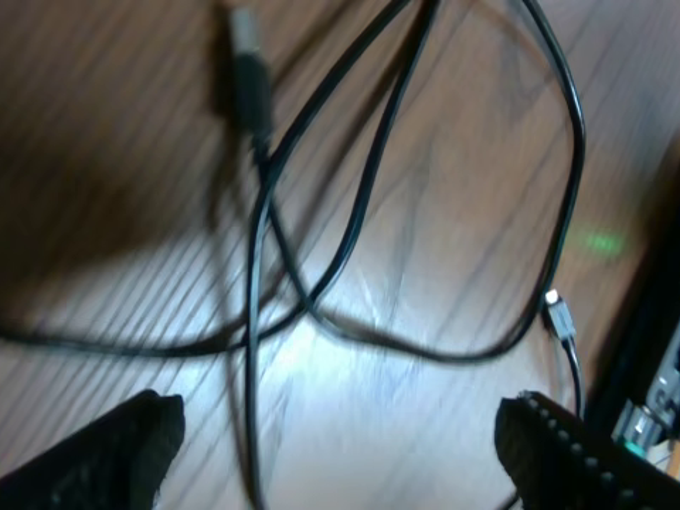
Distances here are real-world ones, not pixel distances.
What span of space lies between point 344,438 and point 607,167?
20.2 cm

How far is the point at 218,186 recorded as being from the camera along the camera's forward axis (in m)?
0.141

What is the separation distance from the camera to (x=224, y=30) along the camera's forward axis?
134mm

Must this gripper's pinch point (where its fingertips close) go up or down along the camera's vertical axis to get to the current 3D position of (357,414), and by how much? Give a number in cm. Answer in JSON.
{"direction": "down", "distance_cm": 3.1}

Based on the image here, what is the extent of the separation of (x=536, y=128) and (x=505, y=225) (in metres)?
0.048

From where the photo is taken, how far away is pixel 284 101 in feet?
0.482

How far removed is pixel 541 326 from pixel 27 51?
0.244m

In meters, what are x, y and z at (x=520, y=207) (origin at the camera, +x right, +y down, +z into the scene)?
(0.086, -0.023, 0.218)

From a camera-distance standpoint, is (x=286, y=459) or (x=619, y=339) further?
(x=619, y=339)

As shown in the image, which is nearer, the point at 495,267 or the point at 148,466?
the point at 148,466

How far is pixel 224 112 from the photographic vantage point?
0.138m

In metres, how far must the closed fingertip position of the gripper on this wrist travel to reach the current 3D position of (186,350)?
0.068

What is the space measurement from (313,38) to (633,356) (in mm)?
270

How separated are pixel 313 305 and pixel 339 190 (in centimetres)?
4.1

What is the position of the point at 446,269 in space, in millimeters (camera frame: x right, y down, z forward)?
(46, 6, 199)

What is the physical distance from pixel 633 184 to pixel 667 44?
0.083 meters

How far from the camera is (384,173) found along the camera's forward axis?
173mm

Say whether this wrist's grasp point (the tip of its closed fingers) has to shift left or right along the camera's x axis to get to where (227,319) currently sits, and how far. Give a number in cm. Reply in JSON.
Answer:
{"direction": "left", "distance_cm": 3.6}

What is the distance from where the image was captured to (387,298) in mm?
184

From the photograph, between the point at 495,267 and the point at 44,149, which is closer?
the point at 44,149

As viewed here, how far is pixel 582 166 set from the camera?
0.770 ft

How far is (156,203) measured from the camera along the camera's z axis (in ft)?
0.432

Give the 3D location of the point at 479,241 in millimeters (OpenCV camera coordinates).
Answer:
(63, -6, 207)

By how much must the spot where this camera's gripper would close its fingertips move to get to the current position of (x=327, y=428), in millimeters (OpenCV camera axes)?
(-4, 34, 84)

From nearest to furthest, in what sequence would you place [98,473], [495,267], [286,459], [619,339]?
[98,473] → [286,459] → [495,267] → [619,339]

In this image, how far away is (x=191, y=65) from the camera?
0.131m

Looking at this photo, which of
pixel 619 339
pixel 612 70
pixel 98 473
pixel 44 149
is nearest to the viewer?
pixel 98 473
